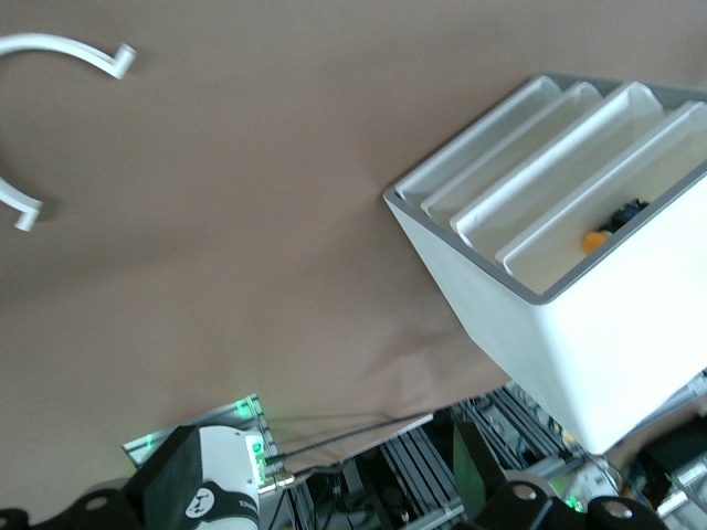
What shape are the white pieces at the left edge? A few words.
Curved with hooked ends
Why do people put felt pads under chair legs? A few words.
To avoid scratching the floor
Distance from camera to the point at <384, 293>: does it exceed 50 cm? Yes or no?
Yes.
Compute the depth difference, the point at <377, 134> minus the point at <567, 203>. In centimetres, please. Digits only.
13.0
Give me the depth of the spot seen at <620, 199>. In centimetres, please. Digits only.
42.4
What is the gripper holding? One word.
Nothing
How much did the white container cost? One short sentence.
I can't tell its price from the photo.
